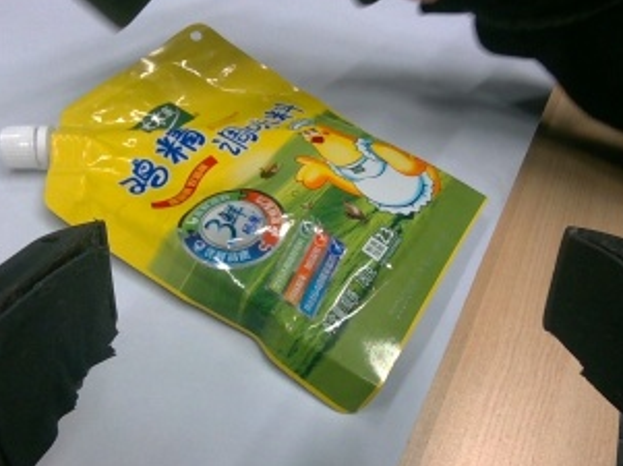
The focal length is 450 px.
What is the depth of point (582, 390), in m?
0.19
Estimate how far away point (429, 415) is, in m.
0.18
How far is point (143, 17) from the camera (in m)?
0.34
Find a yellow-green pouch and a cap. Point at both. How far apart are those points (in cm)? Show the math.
Yellow-green pouch: at (276, 214), depth ~ 18.1 cm
Cap: at (23, 139), depth ~ 20.3 cm
Difference in the image plane ~ 12.0 cm
Depth difference = 20.3 - 18.1 = 2.2 cm
Straight-line distance = sqrt(difference in the image plane**2 + depth difference**2) = sqrt(12.0**2 + 2.2**2) = 12.2 cm
